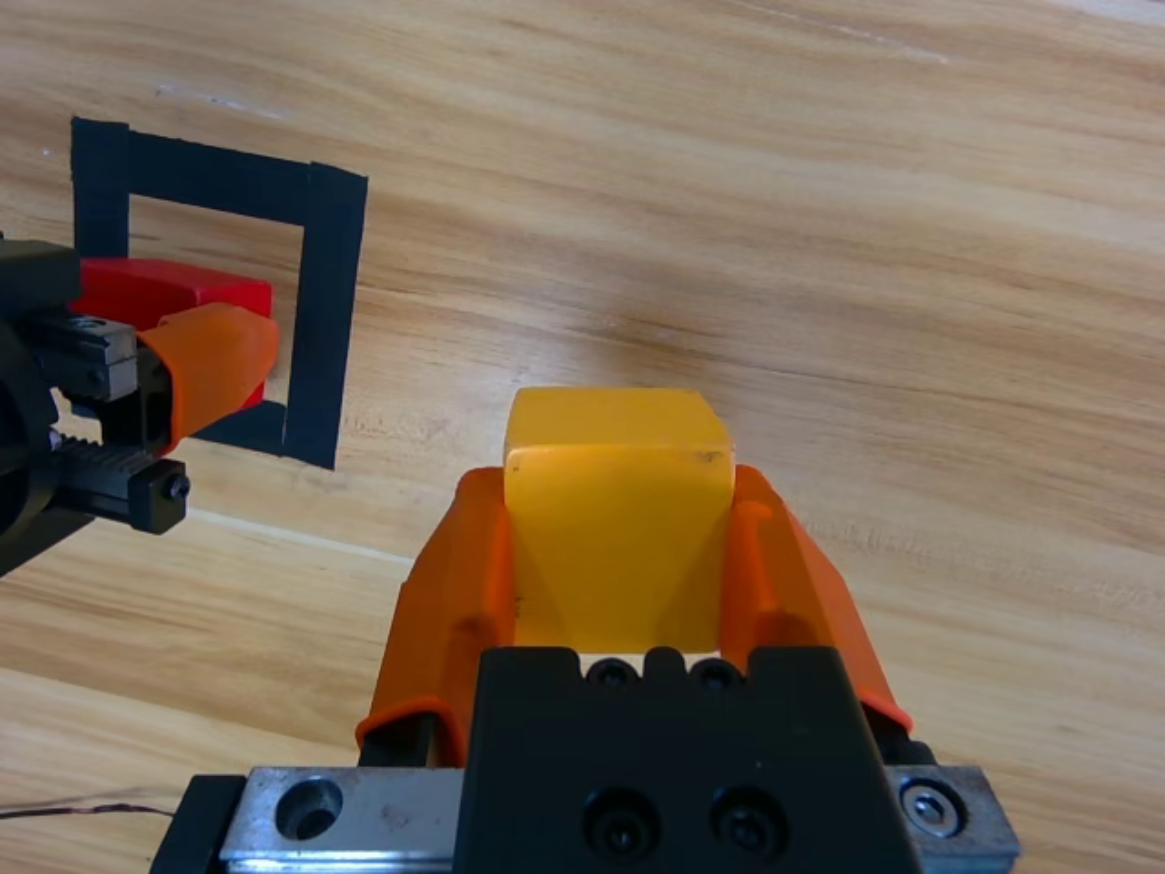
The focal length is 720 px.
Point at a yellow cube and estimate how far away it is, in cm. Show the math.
Position in the image: (621, 474)
Edges: (510, 519), (727, 519)
Span in the image = 727 - 510 = 217 px
True span ≈ 3.9 cm
Distance from the camera = focal length * true span / span in the image = 720 * 3.9 / 217 = 12.9 cm
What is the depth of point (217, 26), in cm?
22.3
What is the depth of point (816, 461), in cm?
24.3
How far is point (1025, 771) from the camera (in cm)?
26.7
